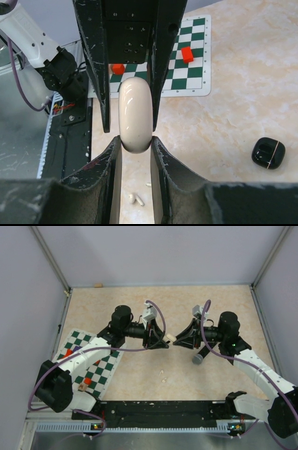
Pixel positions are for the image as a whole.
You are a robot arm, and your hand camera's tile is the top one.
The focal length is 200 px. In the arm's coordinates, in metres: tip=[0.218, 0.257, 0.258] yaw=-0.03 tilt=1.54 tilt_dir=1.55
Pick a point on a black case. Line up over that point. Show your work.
Black case: at (268, 152)
Going straight down, the gripper lands at: (137, 141)
Offset right in the image: about 0.164 m
Offset up in the image: about 0.079 m (measured in the arm's xy plane; from this camera angle, the point appears below the landing spot)
Image right, in the arm's axes = (cos(yaw), sin(yaw)) = (cos(-0.03), sin(-0.03)) = (1.000, -0.030)
Image up, in the arm's axes = (-sin(yaw), cos(yaw)) = (0.030, 1.000)
Move = offset right * image right + offset up * image up = 0.164 * (1.000, -0.030) + 0.079 * (0.030, 1.000) = (0.166, 0.074) m
Goal = tip + move = (0.218, 0.257) + (0.166, 0.074) = (0.384, 0.331) m
Length of the move = sqrt(0.166^2 + 0.074^2) = 0.182 m
Lined up to begin with (within 0.02 m)? 0.182 >= 0.02, so no
